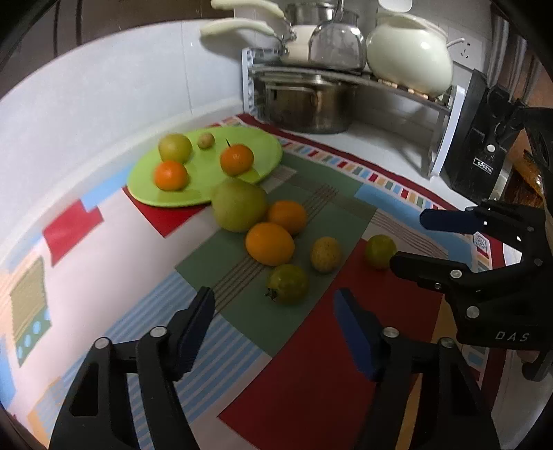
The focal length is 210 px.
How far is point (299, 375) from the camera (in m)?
0.113
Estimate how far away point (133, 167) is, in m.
0.256
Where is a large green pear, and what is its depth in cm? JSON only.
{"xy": [237, 205], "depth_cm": 16.6}
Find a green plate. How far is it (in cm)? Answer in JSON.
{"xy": [266, 145], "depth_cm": 28.9}
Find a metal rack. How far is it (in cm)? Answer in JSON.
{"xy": [349, 78], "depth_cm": 25.0}
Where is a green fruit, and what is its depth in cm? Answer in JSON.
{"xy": [287, 284], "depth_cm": 13.6}
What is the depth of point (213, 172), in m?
0.260
